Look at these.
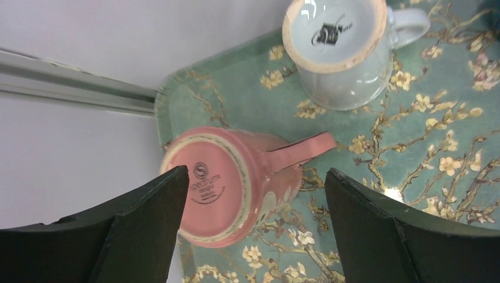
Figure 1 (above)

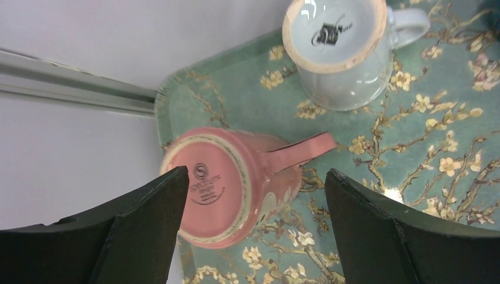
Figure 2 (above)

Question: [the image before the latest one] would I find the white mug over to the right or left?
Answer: right

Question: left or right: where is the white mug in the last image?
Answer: right

